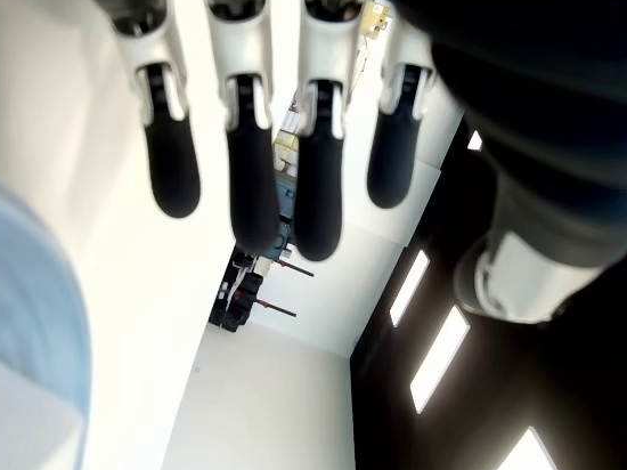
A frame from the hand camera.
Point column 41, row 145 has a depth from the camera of 10 centimetres.
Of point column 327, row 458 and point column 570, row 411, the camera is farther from point column 327, row 458.
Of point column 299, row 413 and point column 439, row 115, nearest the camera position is point column 299, row 413.
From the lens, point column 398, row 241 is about 436 centimetres away.
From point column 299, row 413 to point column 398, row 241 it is 180 centimetres.
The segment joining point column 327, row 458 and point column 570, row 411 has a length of 189 centimetres.
